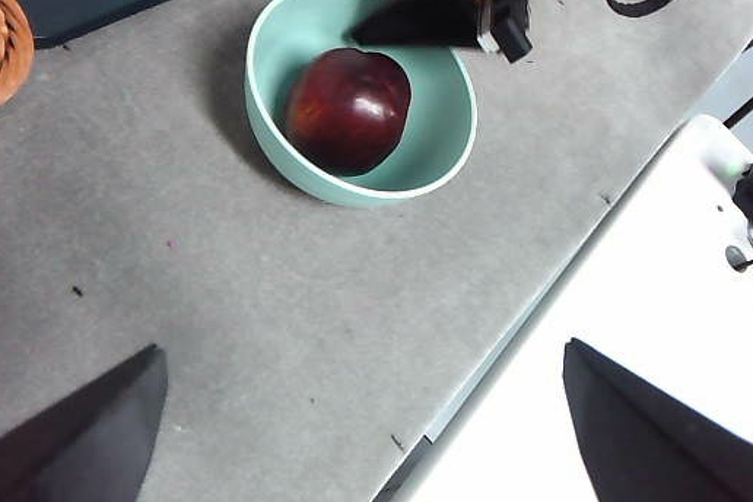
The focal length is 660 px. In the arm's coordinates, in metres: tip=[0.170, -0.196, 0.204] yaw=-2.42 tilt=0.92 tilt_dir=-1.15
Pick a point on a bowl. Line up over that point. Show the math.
Bowl: pixel (308, 21)
Where the gripper would land: (208, 479)
Offset right in the picture ≈ 0.020 m
Offset up in the picture ≈ 0.218 m
Picture right, in the arm's axes = (cos(yaw), sin(yaw)) = (cos(-2.42), sin(-2.42)) = (-0.751, -0.661)
Picture up, in the arm's axes = (-sin(yaw), cos(yaw)) = (0.661, -0.751)
Move = offset right * picture right + offset up * picture up = 0.020 * (-0.751, -0.661) + 0.218 * (0.661, -0.751) = (0.129, -0.177) m
Target = tip + move = (0.170, -0.196) + (0.129, -0.177) = (0.299, -0.373) m
Distance to move = sqrt(0.129^2 + (-0.177)^2) = 0.219 m
Lined up before the move (within 0.02 m)? 0.219 >= 0.02, so no
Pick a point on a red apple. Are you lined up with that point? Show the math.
Red apple: pixel (350, 98)
Where the gripper would land: (208, 479)
Offset right in the picture ≈ 0.038 m
Offset up in the picture ≈ 0.160 m
Picture right, in the arm's axes = (cos(yaw), sin(yaw)) = (cos(-2.42), sin(-2.42)) = (-0.751, -0.661)
Picture up, in the arm's axes = (-sin(yaw), cos(yaw)) = (0.661, -0.751)
Move = offset right * picture right + offset up * picture up = 0.038 * (-0.751, -0.661) + 0.160 * (0.661, -0.751) = (0.077, -0.145) m
Target = tip + move = (0.170, -0.196) + (0.077, -0.145) = (0.247, -0.341) m
Distance to move = sqrt(0.077^2 + (-0.145)^2) = 0.164 m
Lined up (within 0.02 m)? 0.164 >= 0.02, so no
